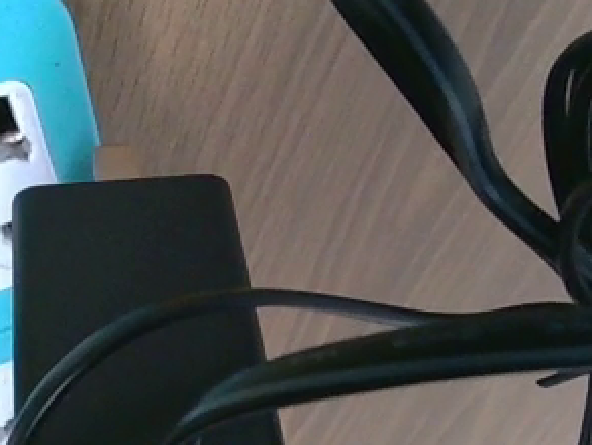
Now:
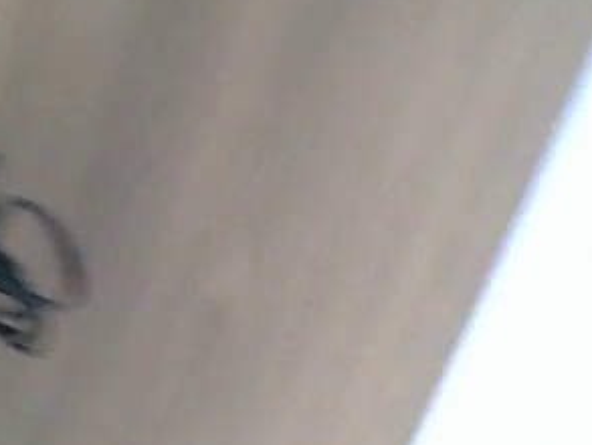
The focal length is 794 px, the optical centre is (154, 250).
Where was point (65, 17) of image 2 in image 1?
out of view
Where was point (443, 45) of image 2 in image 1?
out of view
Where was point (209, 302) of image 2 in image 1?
out of view
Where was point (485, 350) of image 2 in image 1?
out of view
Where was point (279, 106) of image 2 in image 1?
out of view
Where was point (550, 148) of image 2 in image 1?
out of view
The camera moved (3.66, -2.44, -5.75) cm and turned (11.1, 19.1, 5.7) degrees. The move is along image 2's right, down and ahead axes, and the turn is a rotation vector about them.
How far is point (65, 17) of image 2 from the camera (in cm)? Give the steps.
Match in image 1: out of view, so can't triangulate
Depth by eye ~ 20.4 cm
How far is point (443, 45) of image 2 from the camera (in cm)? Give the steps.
Match in image 1: out of view, so can't triangulate
Depth by eye ~ 31.8 cm
